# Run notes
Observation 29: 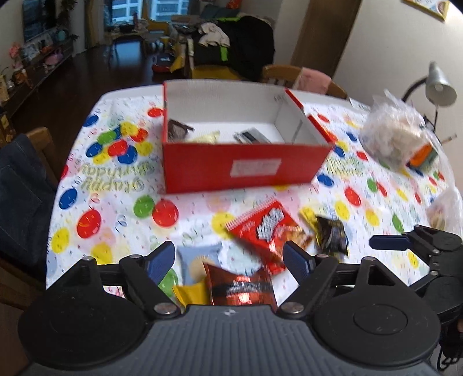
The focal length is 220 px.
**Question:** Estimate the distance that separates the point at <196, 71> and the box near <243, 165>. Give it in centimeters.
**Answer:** 193.1

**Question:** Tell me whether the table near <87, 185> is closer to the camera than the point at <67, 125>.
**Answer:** yes

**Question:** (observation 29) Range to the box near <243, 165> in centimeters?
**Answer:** 32.9

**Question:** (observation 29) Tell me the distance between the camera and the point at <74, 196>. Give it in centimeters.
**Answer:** 31.2

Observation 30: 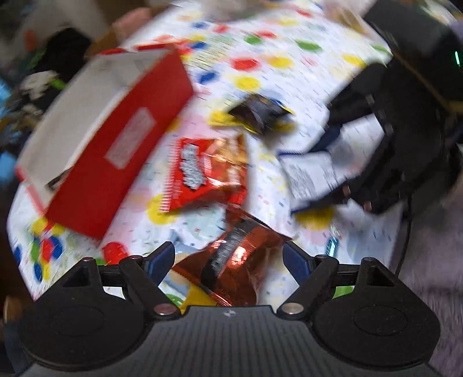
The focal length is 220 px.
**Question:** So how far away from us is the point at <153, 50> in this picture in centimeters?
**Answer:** 26.5

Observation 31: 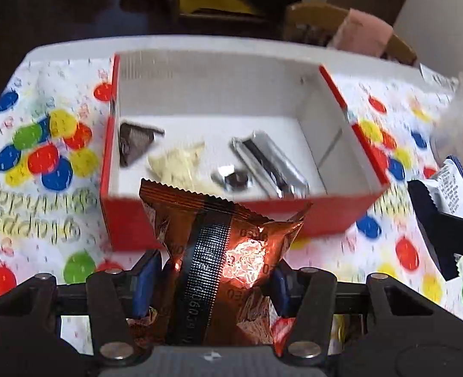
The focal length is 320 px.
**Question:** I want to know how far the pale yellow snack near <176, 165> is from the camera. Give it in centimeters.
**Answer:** 35.2

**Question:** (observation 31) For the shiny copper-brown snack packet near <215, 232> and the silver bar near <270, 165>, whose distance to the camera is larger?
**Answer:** silver bar

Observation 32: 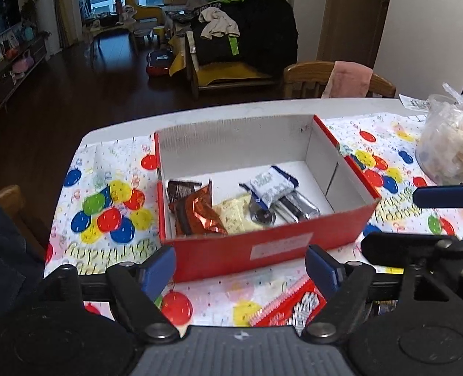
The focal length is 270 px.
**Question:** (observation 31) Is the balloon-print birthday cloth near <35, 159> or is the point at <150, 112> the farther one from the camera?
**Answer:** point at <150, 112>

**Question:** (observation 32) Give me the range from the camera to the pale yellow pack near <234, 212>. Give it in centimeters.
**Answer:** 39.6

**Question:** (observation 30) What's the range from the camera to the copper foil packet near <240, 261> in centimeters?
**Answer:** 16.9

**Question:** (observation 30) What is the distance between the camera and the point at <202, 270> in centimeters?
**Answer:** 17.6

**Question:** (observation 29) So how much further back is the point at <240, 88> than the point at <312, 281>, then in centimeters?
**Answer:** 36.9

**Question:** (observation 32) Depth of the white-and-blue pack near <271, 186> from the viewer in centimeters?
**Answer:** 43.8

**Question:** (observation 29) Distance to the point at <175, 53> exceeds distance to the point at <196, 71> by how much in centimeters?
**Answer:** 28.7

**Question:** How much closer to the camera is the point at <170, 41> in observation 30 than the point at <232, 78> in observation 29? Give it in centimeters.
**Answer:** 154.1

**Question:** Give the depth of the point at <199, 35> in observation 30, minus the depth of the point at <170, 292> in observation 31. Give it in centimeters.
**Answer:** 32.8

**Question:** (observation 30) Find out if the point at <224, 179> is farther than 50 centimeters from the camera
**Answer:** no

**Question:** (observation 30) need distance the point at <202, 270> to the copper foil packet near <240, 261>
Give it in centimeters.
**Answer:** 3.5

